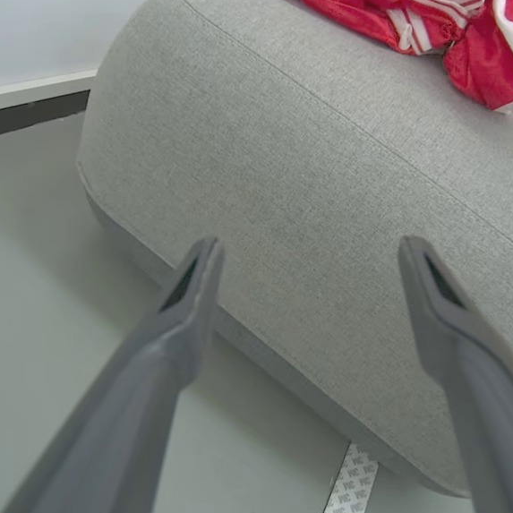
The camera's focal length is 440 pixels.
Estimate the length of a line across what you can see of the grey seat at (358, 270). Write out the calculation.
Real size ~ 35.0 cm
Opposite edges: (303, 400), (443, 72)
Size in pixels = sqrt((443 - 303)**2 + (400 - 72)**2) = 357 px
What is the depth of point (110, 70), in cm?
38.8
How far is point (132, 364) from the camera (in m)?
0.071
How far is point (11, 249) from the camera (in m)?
0.488
